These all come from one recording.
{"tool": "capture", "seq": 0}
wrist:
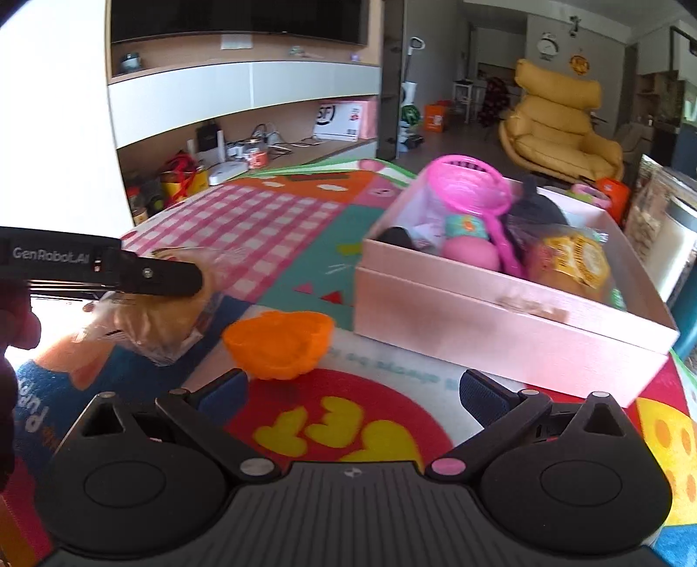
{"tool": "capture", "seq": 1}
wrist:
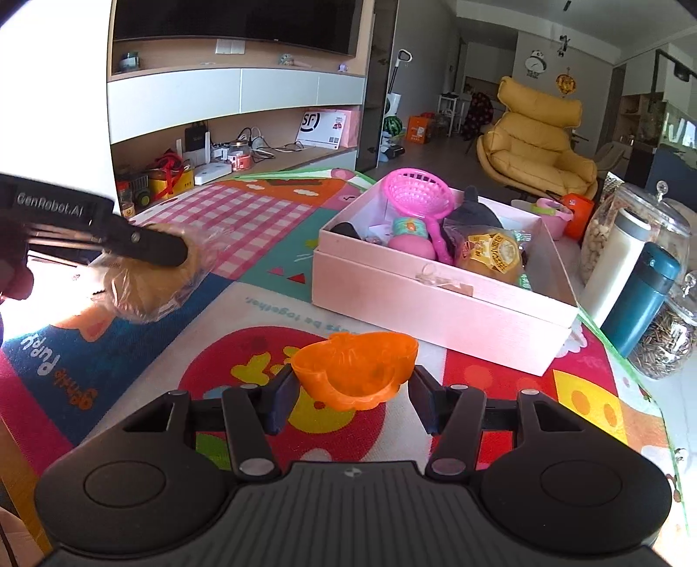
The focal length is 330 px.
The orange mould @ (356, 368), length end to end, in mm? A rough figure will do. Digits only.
45
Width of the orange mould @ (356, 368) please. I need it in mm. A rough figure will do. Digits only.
30
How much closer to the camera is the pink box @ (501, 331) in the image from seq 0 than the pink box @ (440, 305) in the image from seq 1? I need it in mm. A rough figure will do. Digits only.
61
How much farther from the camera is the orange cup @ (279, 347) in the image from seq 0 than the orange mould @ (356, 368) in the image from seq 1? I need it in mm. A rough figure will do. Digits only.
40
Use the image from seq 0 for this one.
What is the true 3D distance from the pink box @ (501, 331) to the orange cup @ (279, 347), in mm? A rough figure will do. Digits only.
116
